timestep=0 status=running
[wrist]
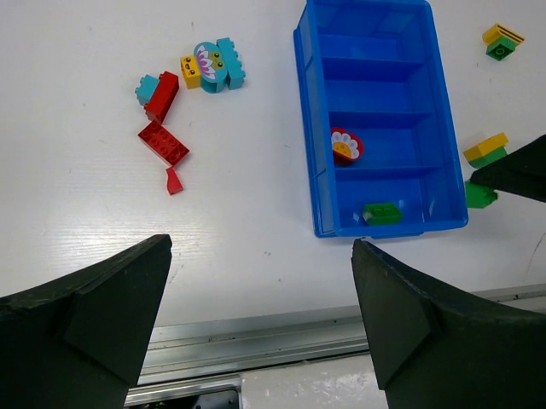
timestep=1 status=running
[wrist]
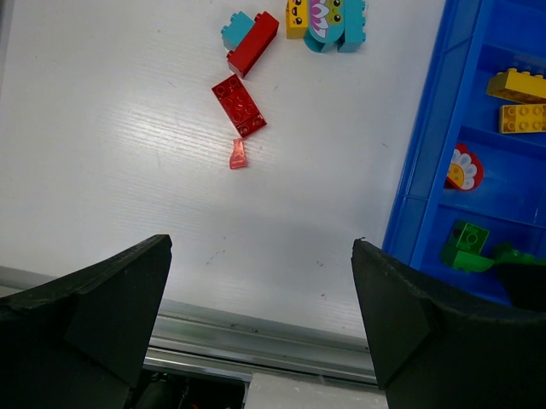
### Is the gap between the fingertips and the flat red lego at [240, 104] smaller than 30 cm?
yes

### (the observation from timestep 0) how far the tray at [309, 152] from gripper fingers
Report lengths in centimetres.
About 36.4 cm straight-line.

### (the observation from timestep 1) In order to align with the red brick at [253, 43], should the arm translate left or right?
For the red brick at [253, 43], it's left.

